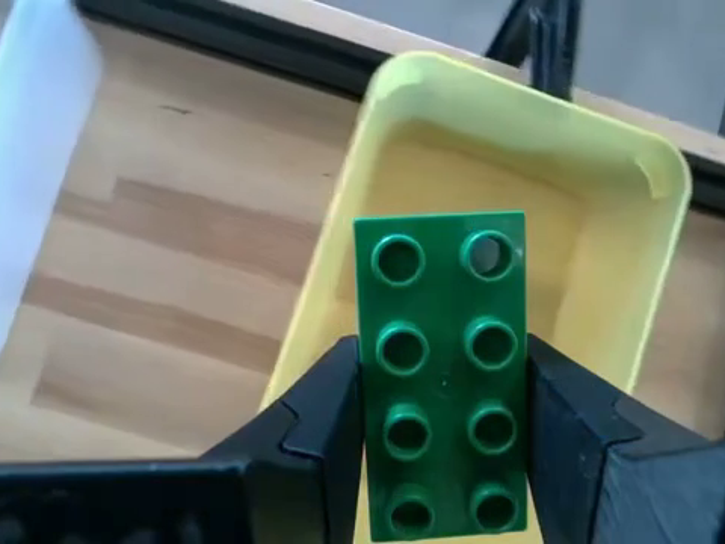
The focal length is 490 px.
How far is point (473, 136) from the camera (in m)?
0.233
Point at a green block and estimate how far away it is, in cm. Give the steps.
Location: (440, 370)
Endpoints: (363, 379), (524, 373)
Apparent span = sqrt((524 - 363)**2 + (379 - 373)**2) = 161 px
Actual span ~ 2.9 cm
Distance from the camera = focal length * actual span / apparent span = 490 * 2.9 / 161 = 8.8 cm
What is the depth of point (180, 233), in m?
0.237
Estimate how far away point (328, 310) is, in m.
0.238
